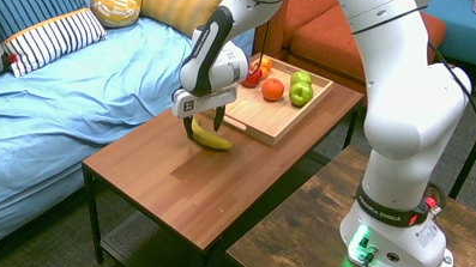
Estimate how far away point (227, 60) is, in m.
1.151
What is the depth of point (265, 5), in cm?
97.9
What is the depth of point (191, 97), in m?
1.291
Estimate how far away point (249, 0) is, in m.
0.979
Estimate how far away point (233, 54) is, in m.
1.166
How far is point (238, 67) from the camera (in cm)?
116.0
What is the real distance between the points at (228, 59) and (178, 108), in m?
0.217
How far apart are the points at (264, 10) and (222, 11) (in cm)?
8.8
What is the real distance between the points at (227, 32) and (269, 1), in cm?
10.9
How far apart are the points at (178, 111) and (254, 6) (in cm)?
41.4
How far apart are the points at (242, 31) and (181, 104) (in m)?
0.330
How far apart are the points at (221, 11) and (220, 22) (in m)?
0.023
